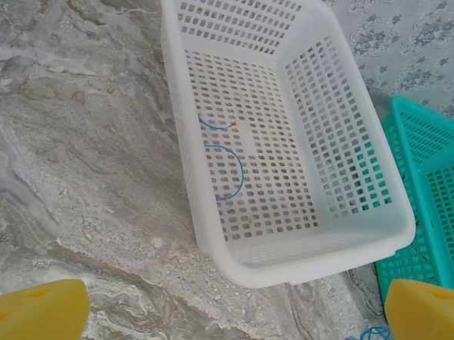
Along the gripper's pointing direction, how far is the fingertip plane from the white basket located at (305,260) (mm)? 123
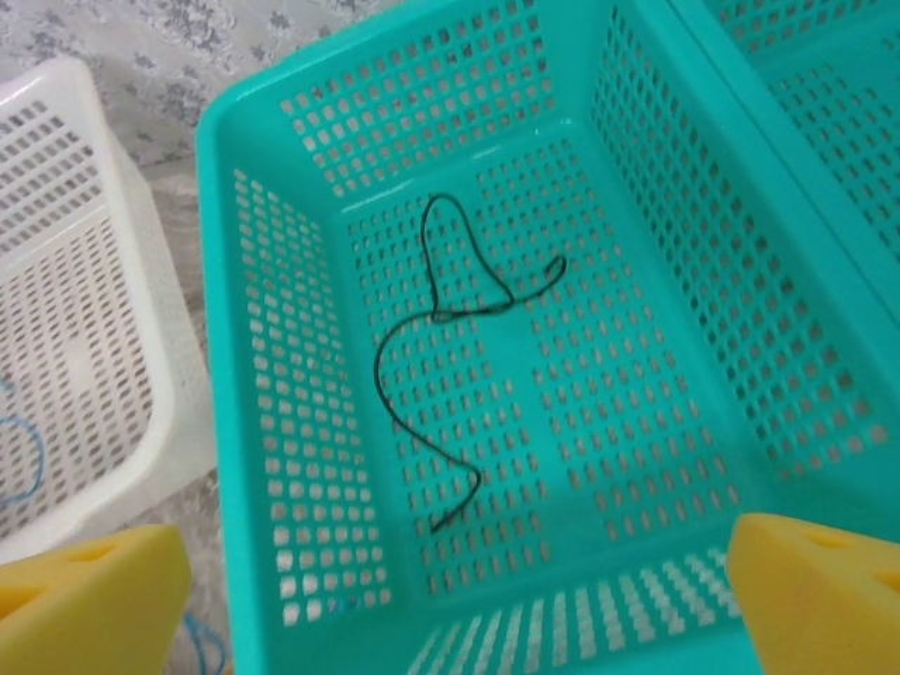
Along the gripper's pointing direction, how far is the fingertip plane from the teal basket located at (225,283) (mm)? 190
